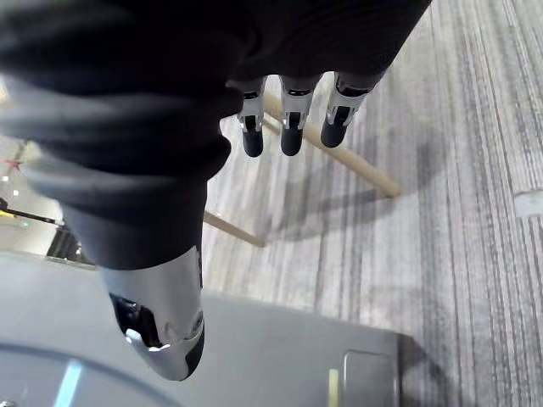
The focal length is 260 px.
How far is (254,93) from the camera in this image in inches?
4.88

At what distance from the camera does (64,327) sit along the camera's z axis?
16.2 cm

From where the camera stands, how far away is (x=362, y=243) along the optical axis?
45.5cm

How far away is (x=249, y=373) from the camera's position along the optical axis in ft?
0.723

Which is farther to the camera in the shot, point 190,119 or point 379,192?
point 379,192

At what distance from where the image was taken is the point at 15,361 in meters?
0.145

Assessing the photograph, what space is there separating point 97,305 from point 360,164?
38.9 centimetres

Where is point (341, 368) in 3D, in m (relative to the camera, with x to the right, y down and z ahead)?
(0.084, 0.170, 0.280)

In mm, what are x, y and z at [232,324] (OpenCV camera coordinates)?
(-28, 99, 227)

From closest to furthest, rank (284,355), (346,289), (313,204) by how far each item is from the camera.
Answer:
(284,355) → (346,289) → (313,204)

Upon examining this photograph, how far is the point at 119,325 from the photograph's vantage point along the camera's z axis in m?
0.062

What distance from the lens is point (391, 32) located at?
0.234ft

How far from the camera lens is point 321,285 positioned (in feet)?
1.654

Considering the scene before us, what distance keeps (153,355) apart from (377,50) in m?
0.106

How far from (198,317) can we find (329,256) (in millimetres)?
467

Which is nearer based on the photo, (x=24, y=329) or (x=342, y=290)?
(x=24, y=329)

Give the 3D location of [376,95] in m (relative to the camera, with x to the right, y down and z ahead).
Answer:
(0.238, -0.249, 0.549)

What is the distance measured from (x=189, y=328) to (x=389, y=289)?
15.56 inches

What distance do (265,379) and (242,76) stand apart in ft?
0.791

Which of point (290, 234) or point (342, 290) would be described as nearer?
point (342, 290)

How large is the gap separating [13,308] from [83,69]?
0.186 meters

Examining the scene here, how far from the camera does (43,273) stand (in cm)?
17.2

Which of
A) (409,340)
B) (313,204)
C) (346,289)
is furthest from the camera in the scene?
(313,204)
